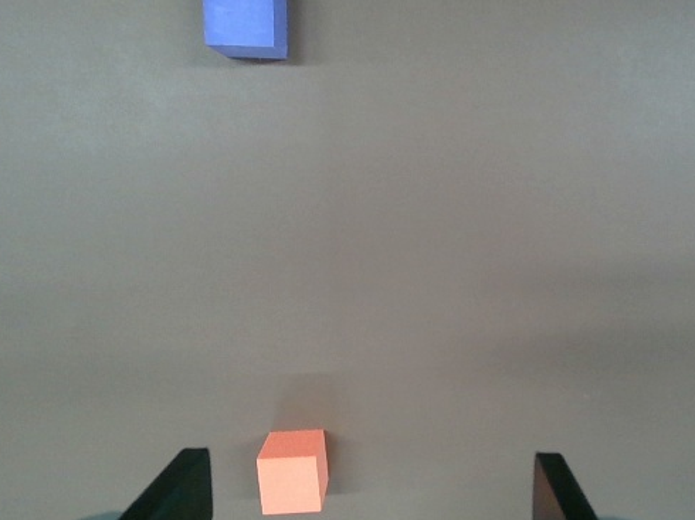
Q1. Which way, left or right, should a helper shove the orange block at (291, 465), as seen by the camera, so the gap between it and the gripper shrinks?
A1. right

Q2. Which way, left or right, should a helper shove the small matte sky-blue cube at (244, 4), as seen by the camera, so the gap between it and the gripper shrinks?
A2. right

